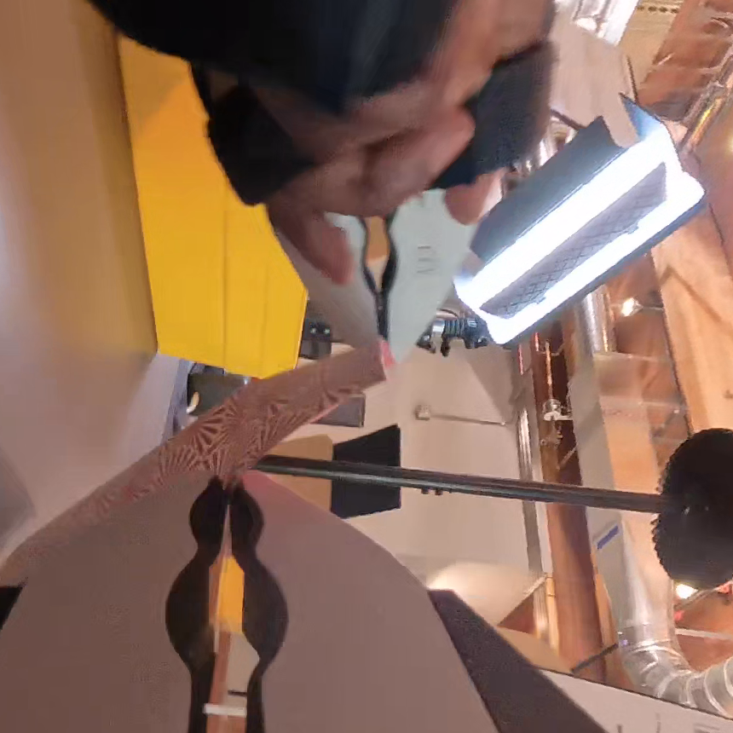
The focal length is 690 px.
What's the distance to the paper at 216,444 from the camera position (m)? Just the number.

0.136

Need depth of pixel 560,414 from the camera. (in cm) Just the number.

495.0

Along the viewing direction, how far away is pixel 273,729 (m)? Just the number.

0.068

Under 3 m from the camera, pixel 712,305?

Nope

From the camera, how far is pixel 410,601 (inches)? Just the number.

3.6

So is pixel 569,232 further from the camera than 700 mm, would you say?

Yep

